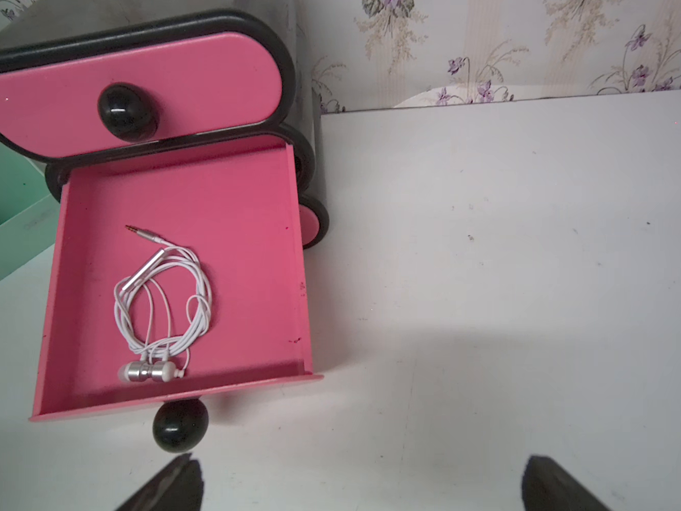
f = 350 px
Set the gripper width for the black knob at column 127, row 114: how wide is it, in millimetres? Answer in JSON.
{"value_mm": 29}
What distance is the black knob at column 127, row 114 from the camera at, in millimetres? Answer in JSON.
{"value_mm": 199}
